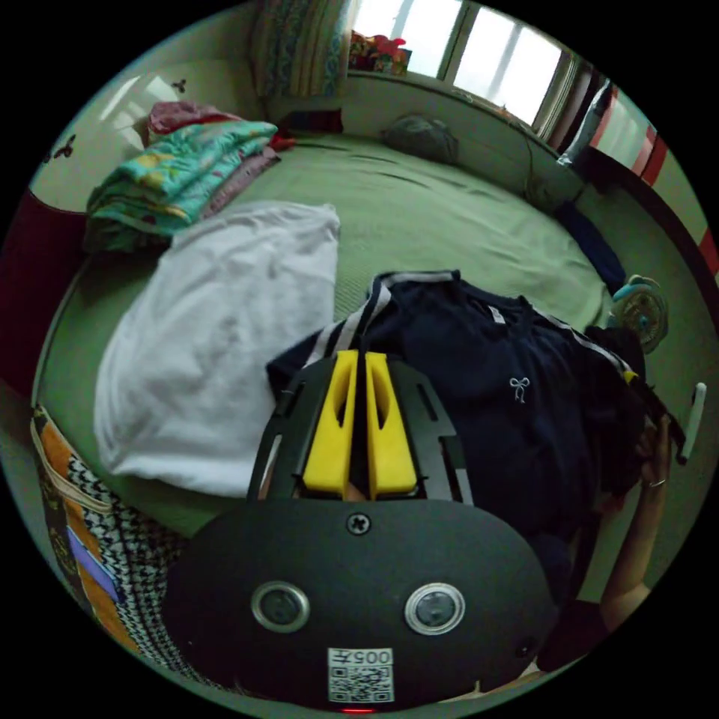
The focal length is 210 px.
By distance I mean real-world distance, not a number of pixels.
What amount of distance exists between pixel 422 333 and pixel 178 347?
0.805 ft

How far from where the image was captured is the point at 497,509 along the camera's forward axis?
0.178m

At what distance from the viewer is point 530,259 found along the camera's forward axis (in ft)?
1.241

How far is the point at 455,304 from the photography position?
25.5 cm

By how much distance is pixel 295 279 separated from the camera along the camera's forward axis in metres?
0.187

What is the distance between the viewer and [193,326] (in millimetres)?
149

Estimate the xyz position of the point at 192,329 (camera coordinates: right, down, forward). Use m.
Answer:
(-0.151, -0.031, 0.148)

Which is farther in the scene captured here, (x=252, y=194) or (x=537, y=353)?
(x=252, y=194)

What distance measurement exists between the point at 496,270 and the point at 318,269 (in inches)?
12.79

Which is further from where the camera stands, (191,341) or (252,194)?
(252,194)

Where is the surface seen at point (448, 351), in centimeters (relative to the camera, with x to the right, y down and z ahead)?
(9.8, -1.5, 23.1)

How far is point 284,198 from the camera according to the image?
0.330m

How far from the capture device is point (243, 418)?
0.154 m

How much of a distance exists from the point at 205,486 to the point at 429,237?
0.450m

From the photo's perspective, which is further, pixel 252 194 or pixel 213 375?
pixel 252 194

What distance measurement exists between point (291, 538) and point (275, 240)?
0.826ft

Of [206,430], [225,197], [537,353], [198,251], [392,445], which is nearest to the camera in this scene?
[392,445]

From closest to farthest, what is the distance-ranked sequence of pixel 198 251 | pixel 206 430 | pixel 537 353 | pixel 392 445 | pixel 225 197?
pixel 392 445
pixel 206 430
pixel 198 251
pixel 537 353
pixel 225 197

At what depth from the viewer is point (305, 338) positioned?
0.176 metres

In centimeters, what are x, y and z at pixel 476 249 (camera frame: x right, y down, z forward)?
(22.0, -22.4, 33.6)

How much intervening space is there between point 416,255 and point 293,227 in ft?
0.602

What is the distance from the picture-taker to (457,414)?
210mm

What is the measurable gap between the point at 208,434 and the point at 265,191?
0.495 m
